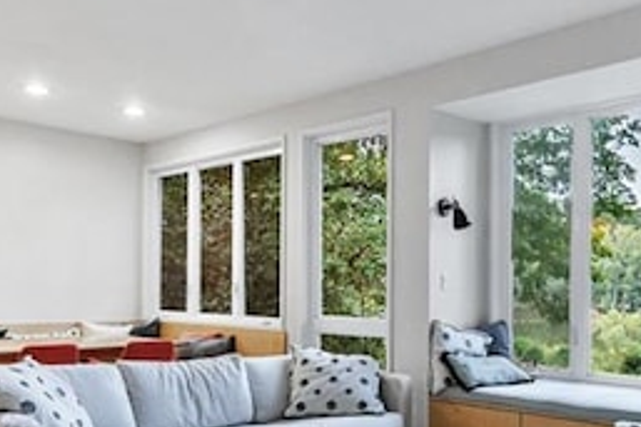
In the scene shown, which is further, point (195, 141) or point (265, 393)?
point (195, 141)

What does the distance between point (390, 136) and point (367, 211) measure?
614mm

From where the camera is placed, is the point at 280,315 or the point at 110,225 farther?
the point at 110,225

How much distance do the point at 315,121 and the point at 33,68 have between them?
1.94 meters

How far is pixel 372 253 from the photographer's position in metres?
5.33

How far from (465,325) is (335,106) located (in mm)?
1880

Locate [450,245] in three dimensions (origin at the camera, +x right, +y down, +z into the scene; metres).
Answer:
(0.89, 0.23, 4.93)

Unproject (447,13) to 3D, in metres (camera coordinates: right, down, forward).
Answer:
(0.69, -1.04, 3.97)

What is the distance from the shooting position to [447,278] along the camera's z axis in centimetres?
488

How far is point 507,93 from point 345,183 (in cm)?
156

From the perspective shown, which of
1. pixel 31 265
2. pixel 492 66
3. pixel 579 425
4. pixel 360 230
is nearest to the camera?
pixel 579 425

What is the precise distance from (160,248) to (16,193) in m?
1.41

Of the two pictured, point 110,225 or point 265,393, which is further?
point 110,225

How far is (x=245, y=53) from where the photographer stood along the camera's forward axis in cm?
474

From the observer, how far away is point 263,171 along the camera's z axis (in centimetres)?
642

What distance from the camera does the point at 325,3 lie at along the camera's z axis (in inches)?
153

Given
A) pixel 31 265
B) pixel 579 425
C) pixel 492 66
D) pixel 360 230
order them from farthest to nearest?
pixel 31 265, pixel 360 230, pixel 492 66, pixel 579 425

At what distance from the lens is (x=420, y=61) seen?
15.8 feet

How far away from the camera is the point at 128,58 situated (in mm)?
4926

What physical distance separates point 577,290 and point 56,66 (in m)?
3.75

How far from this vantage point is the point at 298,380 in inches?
171

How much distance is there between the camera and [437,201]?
4855 millimetres

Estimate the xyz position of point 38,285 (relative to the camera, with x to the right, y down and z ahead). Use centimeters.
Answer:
(-253, 69, 689)
